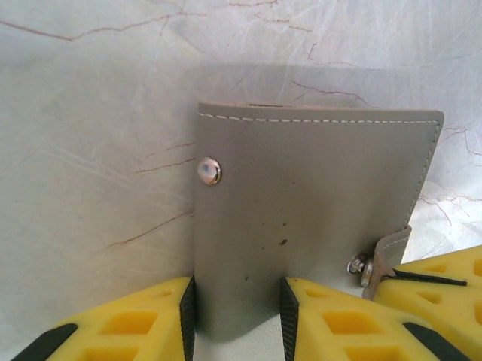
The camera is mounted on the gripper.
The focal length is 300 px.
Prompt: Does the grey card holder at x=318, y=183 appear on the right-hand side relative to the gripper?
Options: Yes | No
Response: Yes

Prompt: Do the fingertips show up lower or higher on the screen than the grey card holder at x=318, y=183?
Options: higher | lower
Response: lower

